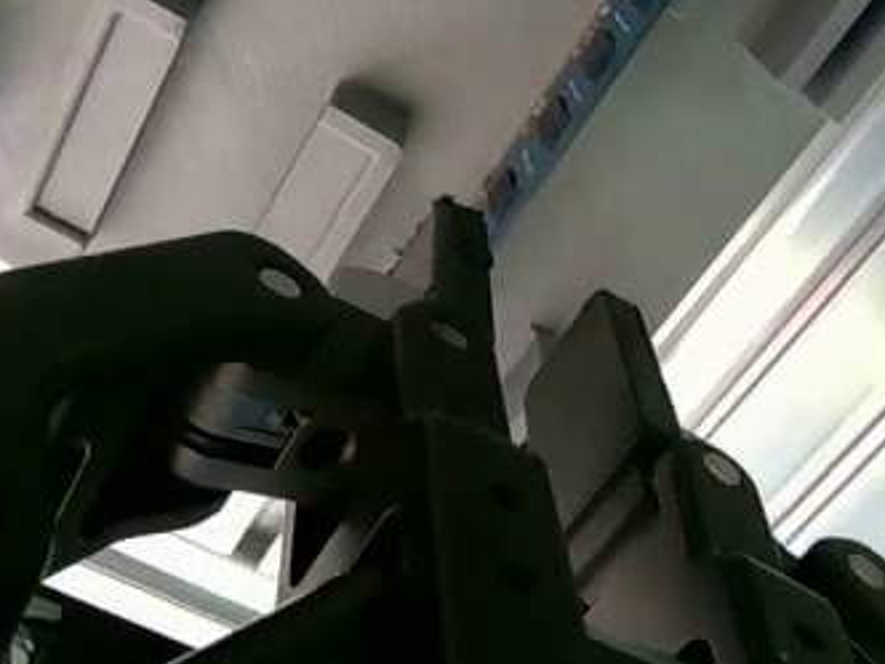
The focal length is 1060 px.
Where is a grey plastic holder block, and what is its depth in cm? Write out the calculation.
Pixel: (139, 12)
Endpoints: (63, 83), (148, 121)
Size in pixels = sqrt((148 - 63)^2 + (121 - 83)^2) = 93 px
True size ≈ 1.7 cm
Distance = focal length * true size / size in pixels = 1060 * 1.7 / 93 = 19.4 cm
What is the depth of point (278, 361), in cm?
10.9
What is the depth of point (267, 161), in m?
0.22
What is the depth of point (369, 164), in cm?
21.1
